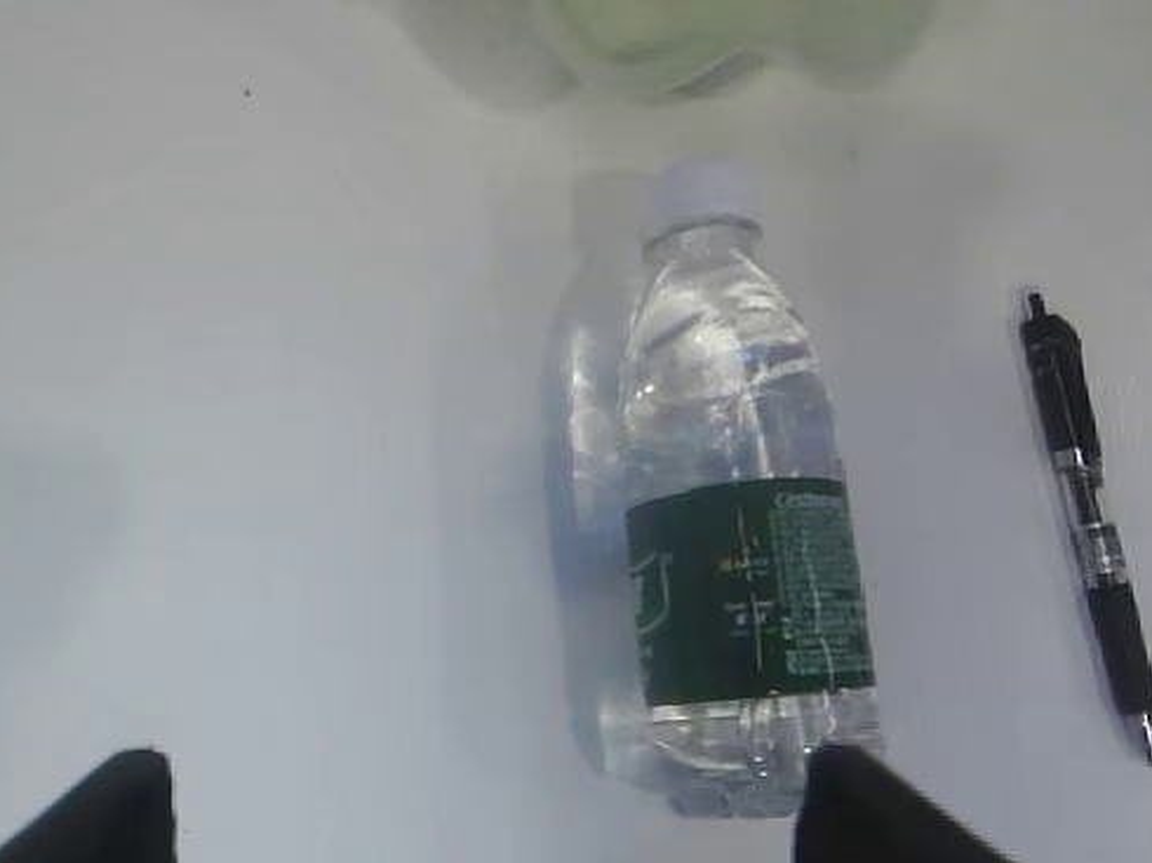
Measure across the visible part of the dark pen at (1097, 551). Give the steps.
Real size ~ 13.8 cm
Edge pixels: (1040, 295), (1140, 738)
Size in the image = sqrt((1140 - 1040)**2 + (738 - 295)**2) = 454 px
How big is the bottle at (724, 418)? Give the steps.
Real size ~ 17.6 cm
Edge pixels: (692, 164), (774, 815)
Size in the image = sqrt((774 - 692)**2 + (815 - 164)**2) = 656 px
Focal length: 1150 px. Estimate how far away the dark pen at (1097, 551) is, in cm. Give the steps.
Depth = focal length * real size / size in the image = 1150 * 13.8 / 454 = 35.0 cm
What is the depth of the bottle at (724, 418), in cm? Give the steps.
Depth = focal length * real size / size in the image = 1150 * 17.6 / 656 = 30.9 cm
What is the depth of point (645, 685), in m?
0.307
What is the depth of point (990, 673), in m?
0.346
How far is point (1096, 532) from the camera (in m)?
0.349
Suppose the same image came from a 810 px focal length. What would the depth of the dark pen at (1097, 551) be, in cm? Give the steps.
Depth = focal length * real size / size in the image = 810 * 13.8 / 454 = 24.6 cm
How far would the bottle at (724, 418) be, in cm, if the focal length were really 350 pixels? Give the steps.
Depth = focal length * real size / size in the image = 350 * 17.6 / 656 = 9.4 cm
